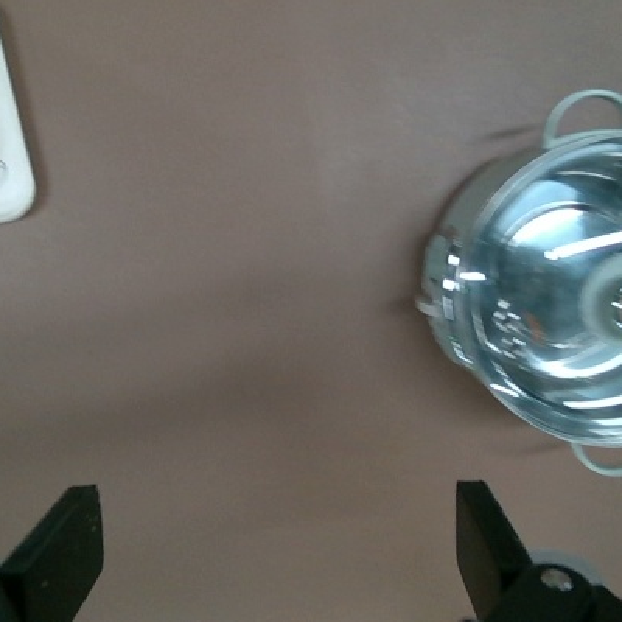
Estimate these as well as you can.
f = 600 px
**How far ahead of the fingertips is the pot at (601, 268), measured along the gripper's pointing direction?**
275 mm

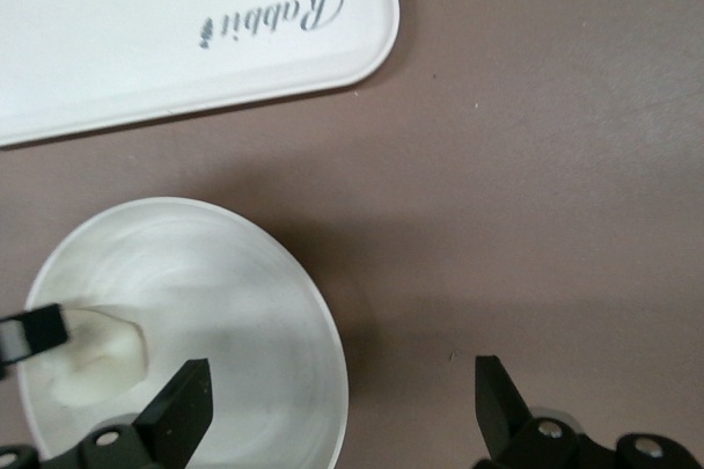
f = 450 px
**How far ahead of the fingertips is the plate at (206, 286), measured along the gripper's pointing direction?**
98 mm

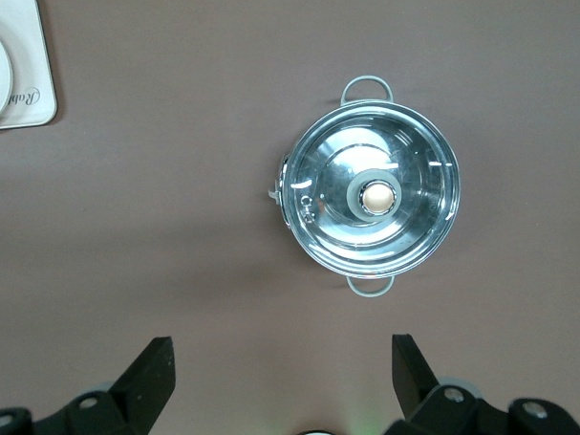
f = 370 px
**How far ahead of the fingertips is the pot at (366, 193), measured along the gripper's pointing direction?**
292 mm

